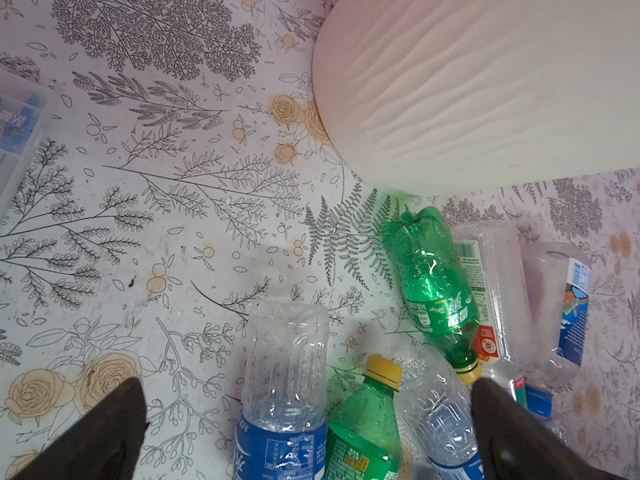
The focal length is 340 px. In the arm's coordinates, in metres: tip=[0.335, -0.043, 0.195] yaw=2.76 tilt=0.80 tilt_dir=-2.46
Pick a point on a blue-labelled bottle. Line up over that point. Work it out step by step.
Blue-labelled bottle: pixel (282, 430)
Where the gripper would land: (195, 324)
Offset right in the picture: about 0.049 m
Offset up in the picture: about -0.058 m
Picture right, in the arm's axes = (cos(yaw), sin(yaw)) = (cos(2.76), sin(2.76)) = (-0.928, 0.372)
Picture up, in the arm's axes = (-sin(yaw), cos(yaw)) = (-0.372, -0.928)
Move = offset right * picture right + offset up * picture up = 0.049 * (-0.928, 0.372) + (-0.058) * (-0.372, -0.928) = (-0.024, 0.072) m
Goal = tip + move = (0.335, -0.043) + (-0.024, 0.072) = (0.311, 0.029) m
Distance to move = sqrt((-0.024)^2 + 0.072^2) = 0.076 m
Lined up already (within 0.02 m)? 0.076 >= 0.02, so no
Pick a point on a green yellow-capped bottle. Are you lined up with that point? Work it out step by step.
Green yellow-capped bottle: pixel (363, 453)
Where the gripper would land: (195, 324)
Offset right in the picture: about 0.116 m
Offset up in the picture: about -0.086 m
Picture right, in the arm's axes = (cos(yaw), sin(yaw)) = (cos(2.76), sin(2.76)) = (-0.928, 0.372)
Picture up, in the arm's axes = (-sin(yaw), cos(yaw)) = (-0.372, -0.928)
Move = offset right * picture right + offset up * picture up = 0.116 * (-0.928, 0.372) + (-0.086) * (-0.372, -0.928) = (-0.076, 0.123) m
Goal = tip + move = (0.335, -0.043) + (-0.076, 0.123) = (0.259, 0.080) m
Distance to move = sqrt((-0.076)^2 + 0.123^2) = 0.145 m
Lined up (within 0.02 m)? 0.145 >= 0.02, so no
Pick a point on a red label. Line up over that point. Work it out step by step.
Red label: pixel (485, 344)
Where the gripper would land: (195, 324)
Offset right in the picture: about 0.271 m
Offset up in the picture: about -0.027 m
Picture right, in the arm's axes = (cos(yaw), sin(yaw)) = (cos(2.76), sin(2.76)) = (-0.928, 0.372)
Picture up, in the arm's axes = (-sin(yaw), cos(yaw)) = (-0.372, -0.928)
Move = offset right * picture right + offset up * picture up = 0.271 * (-0.928, 0.372) + (-0.027) * (-0.372, -0.928) = (-0.241, 0.126) m
Goal = tip + move = (0.335, -0.043) + (-0.241, 0.126) = (0.094, 0.083) m
Distance to move = sqrt((-0.241)^2 + 0.126^2) = 0.272 m
Lined up already (within 0.02 m)? 0.272 >= 0.02, so no
